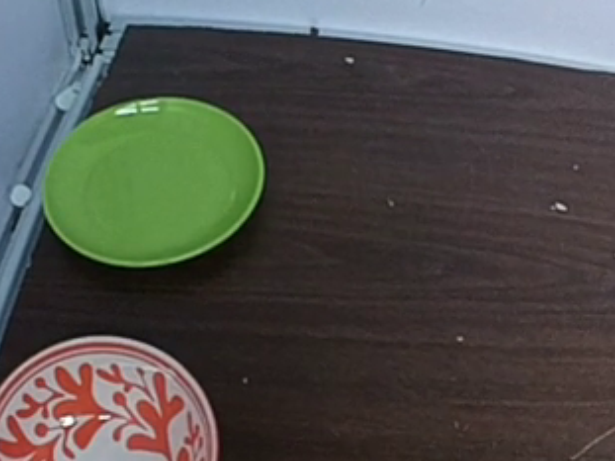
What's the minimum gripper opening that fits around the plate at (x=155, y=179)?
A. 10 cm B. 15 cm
B.

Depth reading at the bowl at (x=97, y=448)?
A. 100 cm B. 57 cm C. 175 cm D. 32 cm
D.

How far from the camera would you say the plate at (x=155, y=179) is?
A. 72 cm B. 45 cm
B.

